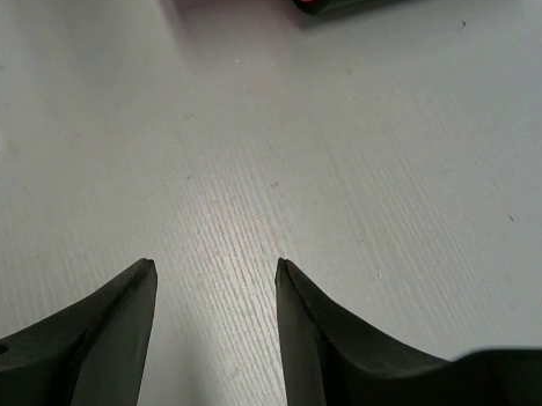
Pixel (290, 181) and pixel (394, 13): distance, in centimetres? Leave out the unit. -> 16.2
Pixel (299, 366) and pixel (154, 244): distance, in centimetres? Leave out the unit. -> 17.0
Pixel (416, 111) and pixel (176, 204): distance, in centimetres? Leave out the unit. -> 17.7
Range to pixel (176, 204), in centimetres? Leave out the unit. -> 26.7
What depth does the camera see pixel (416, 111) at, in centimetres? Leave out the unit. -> 32.3
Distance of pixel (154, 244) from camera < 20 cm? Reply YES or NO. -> NO.
